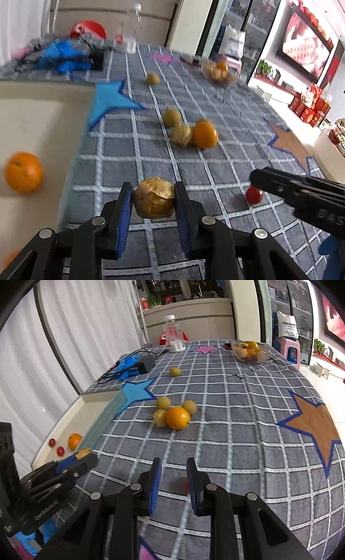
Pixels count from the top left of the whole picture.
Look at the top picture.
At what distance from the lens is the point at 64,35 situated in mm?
1143

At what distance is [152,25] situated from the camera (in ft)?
4.498

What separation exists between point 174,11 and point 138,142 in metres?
1.618

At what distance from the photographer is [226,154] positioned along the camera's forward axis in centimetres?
25.3

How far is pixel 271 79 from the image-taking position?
99.76 inches

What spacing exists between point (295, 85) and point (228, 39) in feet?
7.192

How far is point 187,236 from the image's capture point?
0.231 feet

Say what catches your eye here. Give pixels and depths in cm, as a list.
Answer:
- tray [13, 119]: 16.7 cm

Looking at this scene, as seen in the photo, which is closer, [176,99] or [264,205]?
[264,205]

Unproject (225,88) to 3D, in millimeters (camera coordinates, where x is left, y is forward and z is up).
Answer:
(-154, 480, 147)

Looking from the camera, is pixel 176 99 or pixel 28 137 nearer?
pixel 28 137

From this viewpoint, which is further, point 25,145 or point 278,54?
point 278,54

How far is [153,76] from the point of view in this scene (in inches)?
13.29

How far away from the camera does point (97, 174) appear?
0.164 meters

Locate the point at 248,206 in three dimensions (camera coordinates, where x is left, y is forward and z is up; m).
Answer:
(-0.094, 0.191, -0.080)

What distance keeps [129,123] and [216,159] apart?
12.8 cm

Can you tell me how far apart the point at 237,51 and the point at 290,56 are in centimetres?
150.1

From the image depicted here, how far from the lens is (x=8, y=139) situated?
0.144 metres
